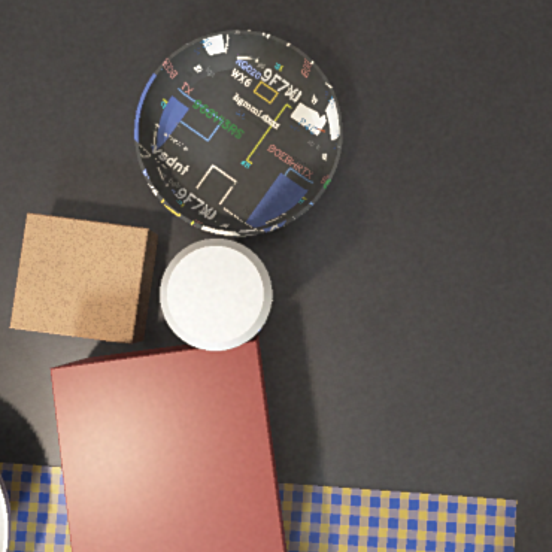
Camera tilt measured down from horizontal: 87°
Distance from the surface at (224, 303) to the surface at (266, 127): 18 centimetres
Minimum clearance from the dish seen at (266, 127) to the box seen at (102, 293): 2 centimetres
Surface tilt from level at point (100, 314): 0°
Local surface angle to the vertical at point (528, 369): 90°
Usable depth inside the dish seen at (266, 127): 3 centimetres
